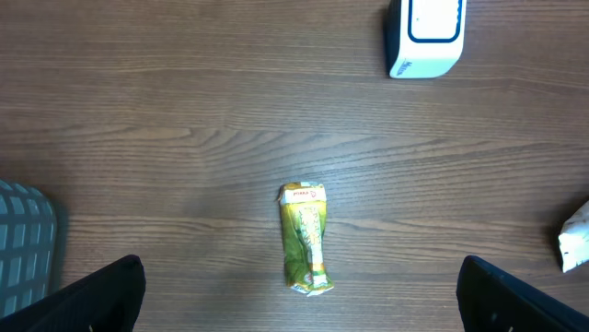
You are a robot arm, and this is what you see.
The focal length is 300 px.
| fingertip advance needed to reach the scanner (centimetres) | 35.7 |
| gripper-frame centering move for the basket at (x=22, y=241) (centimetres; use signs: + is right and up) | -28.3, -13.1 |
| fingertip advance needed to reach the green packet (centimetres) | 21.4 |
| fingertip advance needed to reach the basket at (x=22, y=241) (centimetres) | 16.9 |
